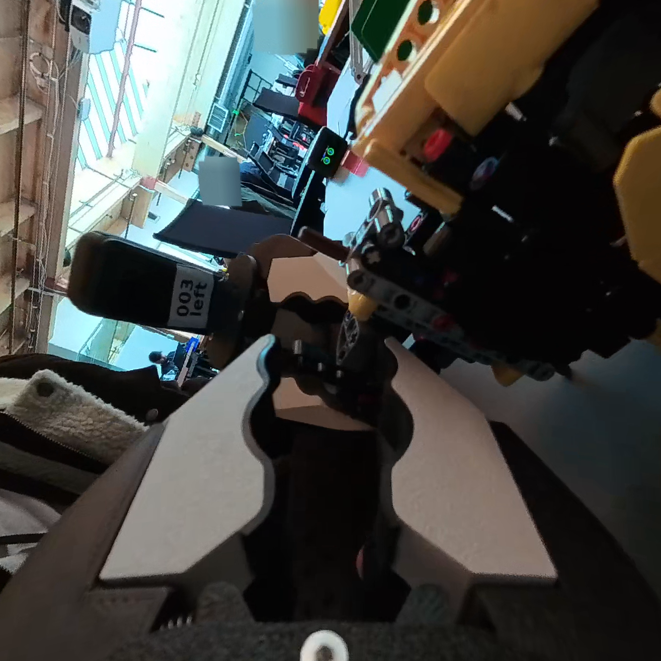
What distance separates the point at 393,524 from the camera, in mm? 67
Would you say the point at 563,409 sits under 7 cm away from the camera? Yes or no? no
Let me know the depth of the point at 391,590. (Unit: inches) 7.3
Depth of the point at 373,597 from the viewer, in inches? 7.2
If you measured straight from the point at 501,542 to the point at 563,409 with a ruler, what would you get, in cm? 11.0
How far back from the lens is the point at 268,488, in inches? 2.9
